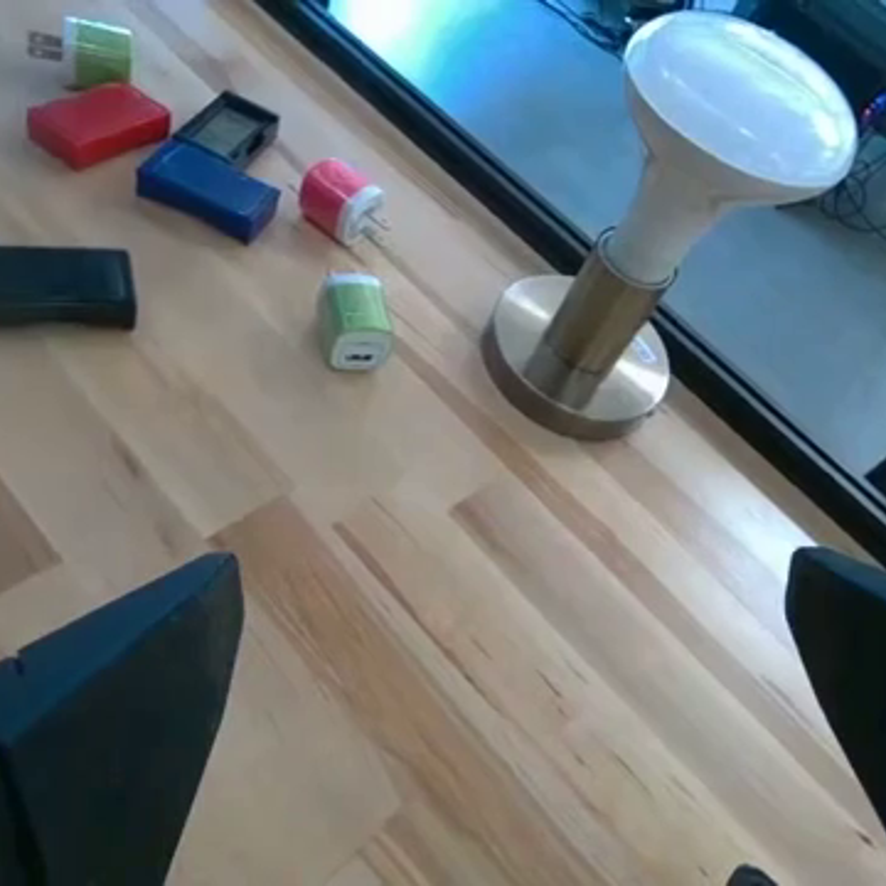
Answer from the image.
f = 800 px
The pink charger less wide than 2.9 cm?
No
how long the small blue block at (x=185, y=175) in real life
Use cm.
6.6
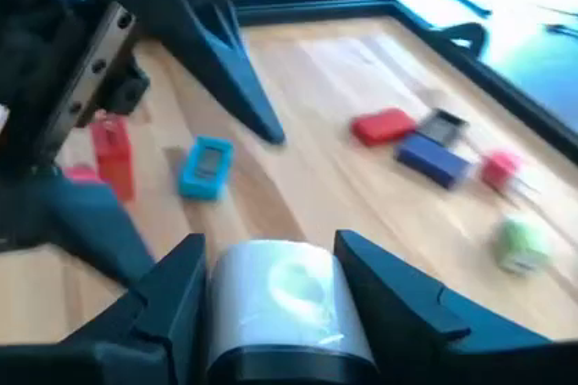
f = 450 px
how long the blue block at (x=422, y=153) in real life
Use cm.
6.3
